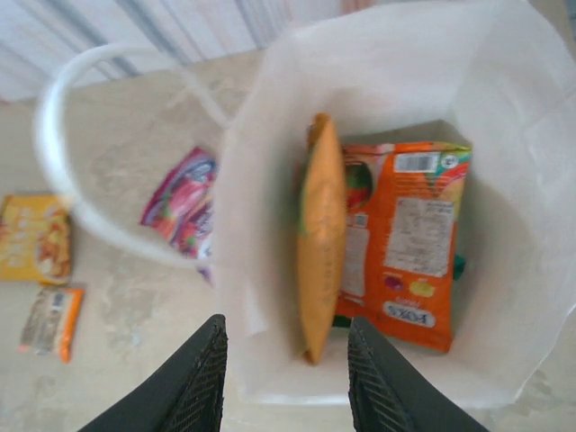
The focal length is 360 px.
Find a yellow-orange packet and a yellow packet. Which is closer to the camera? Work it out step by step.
Yellow-orange packet: pixel (49, 330), depth ≈ 48.3 cm
Yellow packet: pixel (322, 198), depth ≈ 24.5 cm
Depths: 24.5 < 48.3
Closer: yellow packet
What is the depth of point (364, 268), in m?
0.31
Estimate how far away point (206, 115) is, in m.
0.51
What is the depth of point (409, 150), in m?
0.30
